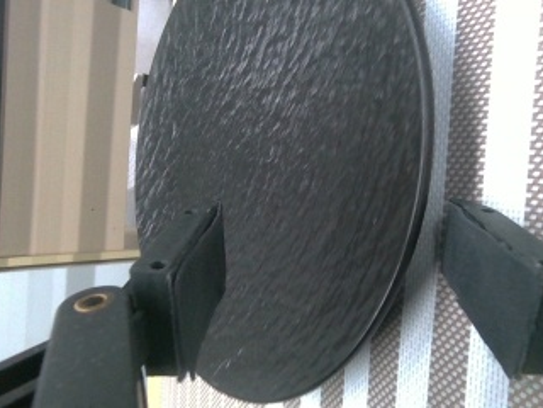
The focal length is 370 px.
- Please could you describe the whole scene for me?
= A black, round plate with a rough, slate-like surface fills the middle of the view, resting on striped woven material in white, grey and brown. Black gripper parts reach in from the lower left and the right. A beige ridged object is visible at the upper left.
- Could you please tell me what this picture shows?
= It shows a dark, round, textured plate lying on a striped surface, with black gripper fingers on either side of it.
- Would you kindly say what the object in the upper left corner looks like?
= A tan or beige ridged panel
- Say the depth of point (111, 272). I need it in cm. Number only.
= 117.3
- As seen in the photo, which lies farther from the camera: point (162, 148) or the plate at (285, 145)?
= point (162, 148)
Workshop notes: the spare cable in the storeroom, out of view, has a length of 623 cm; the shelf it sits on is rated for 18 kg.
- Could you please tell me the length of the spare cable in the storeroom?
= 623 cm
